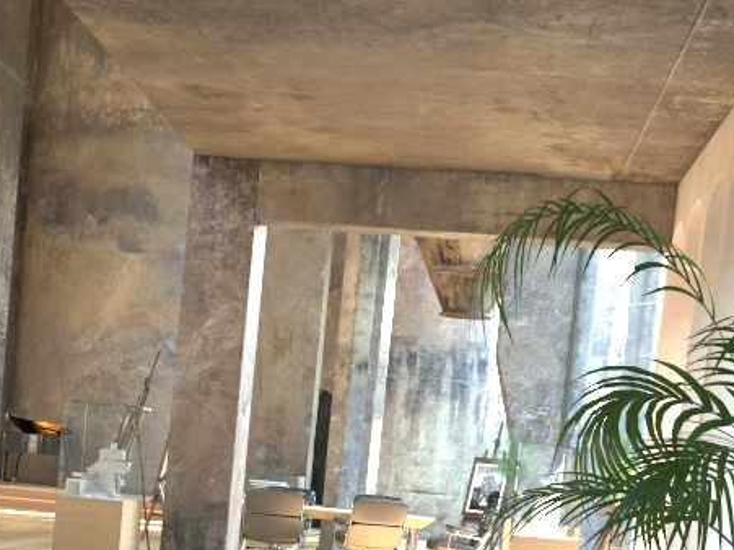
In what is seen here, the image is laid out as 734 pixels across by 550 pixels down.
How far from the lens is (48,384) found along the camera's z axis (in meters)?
27.2

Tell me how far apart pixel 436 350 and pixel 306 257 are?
6.73 meters

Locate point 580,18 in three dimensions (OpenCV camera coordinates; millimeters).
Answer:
(1204, -1418, 8798)

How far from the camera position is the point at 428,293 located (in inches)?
1044

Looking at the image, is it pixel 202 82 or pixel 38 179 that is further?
pixel 38 179

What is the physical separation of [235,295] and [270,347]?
698 centimetres

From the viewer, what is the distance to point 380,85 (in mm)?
10531

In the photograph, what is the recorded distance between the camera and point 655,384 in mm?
3509

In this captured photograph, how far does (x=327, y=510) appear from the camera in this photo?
15.6m

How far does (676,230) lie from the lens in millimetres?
12738

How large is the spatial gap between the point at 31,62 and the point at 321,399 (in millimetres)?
8918

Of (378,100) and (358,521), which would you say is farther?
(358,521)

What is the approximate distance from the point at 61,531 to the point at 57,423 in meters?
15.2

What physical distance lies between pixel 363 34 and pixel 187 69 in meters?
1.64

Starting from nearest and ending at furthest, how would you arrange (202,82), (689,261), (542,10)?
(689,261) → (542,10) → (202,82)

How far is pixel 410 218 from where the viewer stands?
13.1 metres

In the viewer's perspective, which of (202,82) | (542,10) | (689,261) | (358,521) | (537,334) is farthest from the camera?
(537,334)

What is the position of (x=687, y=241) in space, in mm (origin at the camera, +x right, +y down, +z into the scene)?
(2551, -230, 11963)

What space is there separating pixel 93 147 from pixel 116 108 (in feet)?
2.69

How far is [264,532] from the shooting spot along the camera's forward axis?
15.0 meters

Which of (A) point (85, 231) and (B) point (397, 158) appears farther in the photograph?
(A) point (85, 231)

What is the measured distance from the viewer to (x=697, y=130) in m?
11.1

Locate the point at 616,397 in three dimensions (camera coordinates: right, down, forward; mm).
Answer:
(598, 297, 3507)
